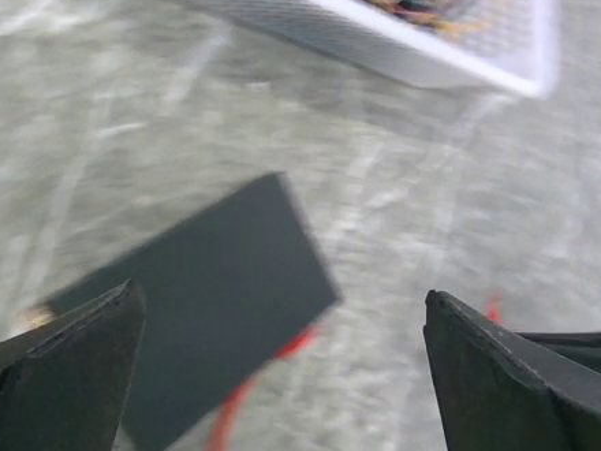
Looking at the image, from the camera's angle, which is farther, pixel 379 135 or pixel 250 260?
pixel 379 135

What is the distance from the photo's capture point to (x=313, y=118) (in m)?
0.40

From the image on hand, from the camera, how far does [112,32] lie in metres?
0.32

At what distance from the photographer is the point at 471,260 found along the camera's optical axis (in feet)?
1.64

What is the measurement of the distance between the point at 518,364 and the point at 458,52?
0.29 meters

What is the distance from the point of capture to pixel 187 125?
0.34 metres

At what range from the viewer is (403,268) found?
1.446 ft

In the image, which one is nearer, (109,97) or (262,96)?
(109,97)

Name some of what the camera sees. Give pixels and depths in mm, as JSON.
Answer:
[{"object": "switch", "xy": [211, 301], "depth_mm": 306}, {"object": "basket", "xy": [415, 41], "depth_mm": 320}]

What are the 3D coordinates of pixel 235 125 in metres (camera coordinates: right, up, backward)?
(-0.043, 0.067, -0.360)

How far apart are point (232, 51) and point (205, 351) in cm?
20.2

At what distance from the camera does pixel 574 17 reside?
696 millimetres

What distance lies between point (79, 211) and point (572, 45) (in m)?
0.65

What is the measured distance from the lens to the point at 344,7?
287 millimetres

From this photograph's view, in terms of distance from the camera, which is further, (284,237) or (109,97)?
(284,237)

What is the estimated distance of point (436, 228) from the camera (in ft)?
1.55

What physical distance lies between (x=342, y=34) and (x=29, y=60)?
7.19 inches

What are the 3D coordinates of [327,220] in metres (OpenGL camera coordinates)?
(0.020, 0.003, -0.398)
